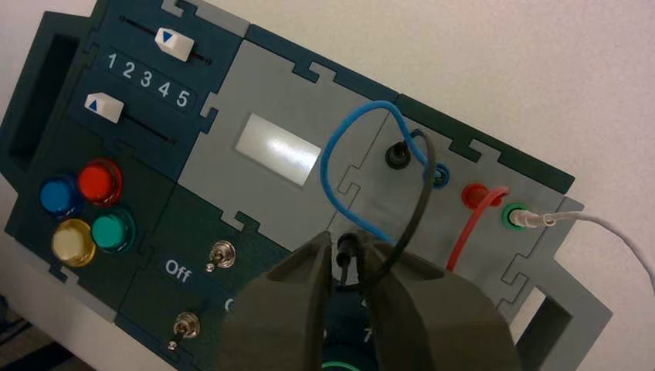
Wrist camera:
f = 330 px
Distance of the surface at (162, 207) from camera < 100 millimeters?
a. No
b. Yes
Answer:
a.
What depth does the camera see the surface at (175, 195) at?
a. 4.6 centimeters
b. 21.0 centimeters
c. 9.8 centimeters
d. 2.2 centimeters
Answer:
b.
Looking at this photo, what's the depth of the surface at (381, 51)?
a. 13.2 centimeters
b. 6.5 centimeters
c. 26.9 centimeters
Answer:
c.
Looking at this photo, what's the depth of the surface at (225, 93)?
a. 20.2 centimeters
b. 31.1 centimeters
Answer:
a.
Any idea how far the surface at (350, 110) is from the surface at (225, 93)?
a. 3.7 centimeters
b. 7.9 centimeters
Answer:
b.
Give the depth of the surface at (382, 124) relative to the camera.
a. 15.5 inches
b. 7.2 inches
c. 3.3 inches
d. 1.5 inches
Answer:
b.
